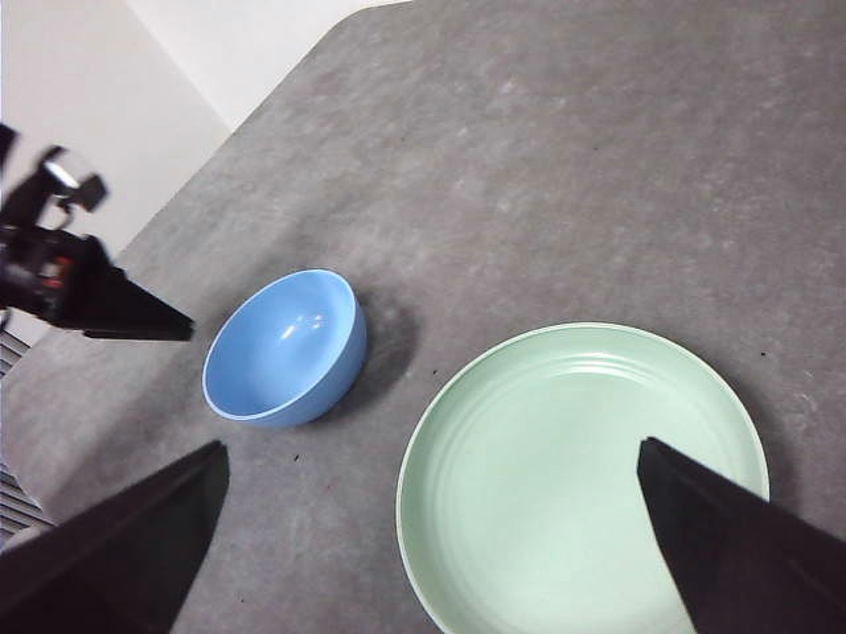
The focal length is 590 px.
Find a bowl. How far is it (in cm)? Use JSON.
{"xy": [286, 345], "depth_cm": 50.5}
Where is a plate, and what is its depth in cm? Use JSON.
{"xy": [582, 476], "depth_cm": 34.1}
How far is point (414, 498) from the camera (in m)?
0.36
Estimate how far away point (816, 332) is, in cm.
33.6
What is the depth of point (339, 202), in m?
0.63
